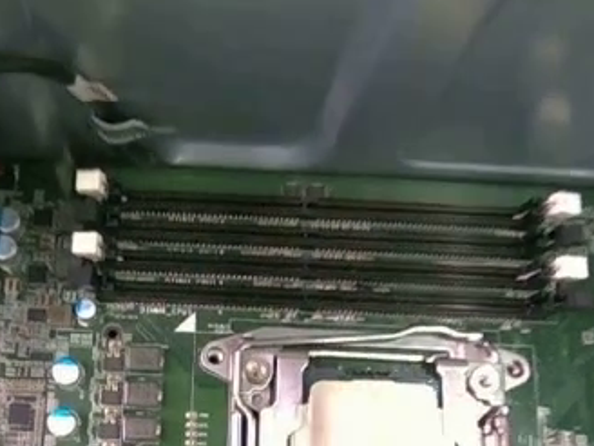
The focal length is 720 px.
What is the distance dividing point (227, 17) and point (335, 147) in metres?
0.072

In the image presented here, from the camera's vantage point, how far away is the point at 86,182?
21.3 cm

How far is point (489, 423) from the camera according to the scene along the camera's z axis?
22.1cm

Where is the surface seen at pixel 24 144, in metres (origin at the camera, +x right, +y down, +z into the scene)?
(-0.086, -0.025, 0.220)

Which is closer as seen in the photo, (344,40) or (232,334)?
(344,40)

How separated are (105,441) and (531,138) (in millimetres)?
156

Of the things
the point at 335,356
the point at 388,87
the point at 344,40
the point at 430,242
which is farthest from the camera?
the point at 430,242

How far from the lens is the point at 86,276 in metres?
0.203

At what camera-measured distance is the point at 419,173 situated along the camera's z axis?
0.248m

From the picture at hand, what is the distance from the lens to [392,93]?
0.667ft

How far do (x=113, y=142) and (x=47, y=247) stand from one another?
1.55 inches

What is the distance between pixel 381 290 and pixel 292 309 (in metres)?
0.029

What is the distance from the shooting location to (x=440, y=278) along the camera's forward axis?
23.8 centimetres

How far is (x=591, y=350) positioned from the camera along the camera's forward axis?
24.0 cm

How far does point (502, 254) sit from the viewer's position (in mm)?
242

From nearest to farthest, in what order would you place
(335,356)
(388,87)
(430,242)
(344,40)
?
1. (344,40)
2. (388,87)
3. (335,356)
4. (430,242)

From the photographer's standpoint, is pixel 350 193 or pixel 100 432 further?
pixel 350 193

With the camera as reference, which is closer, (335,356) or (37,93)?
(37,93)

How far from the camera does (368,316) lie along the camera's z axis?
23.2cm

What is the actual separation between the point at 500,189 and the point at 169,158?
110 mm

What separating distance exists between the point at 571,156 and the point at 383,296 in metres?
0.074

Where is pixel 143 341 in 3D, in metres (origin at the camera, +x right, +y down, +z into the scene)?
(-0.047, 0.037, 0.217)

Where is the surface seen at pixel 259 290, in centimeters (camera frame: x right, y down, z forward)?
(-1.2, 2.1, 22.5)
